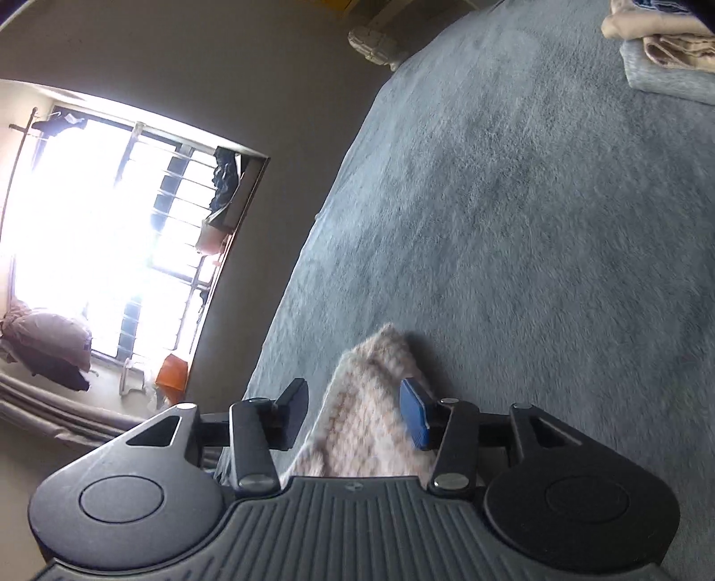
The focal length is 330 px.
How far into the scene is the spot at (490, 128), counting from the camera? Give it in meters. Tell me briefly.
Answer:
From the lens, the spot at (490, 128) is about 0.278 m away.
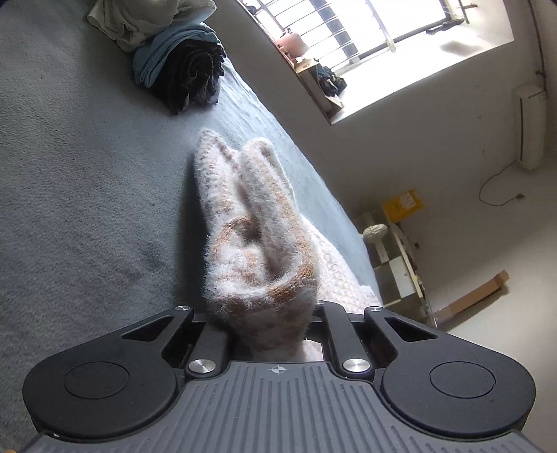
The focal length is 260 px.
How far into the scene is the spot at (423, 61), counting from the camera? Give it in meters. Tell me briefly.
Answer:
From the lens, the spot at (423, 61) is about 1.334 m away.
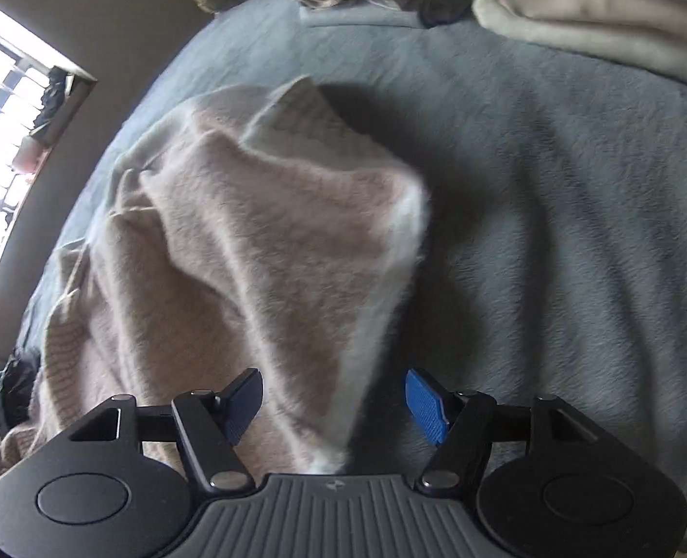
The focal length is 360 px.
How far into the scene is the spot at (76, 74), counting from the camera? Give it in meters. Tell me briefly.
Answer:
From the lens, the spot at (76, 74) is about 1.091 m away.
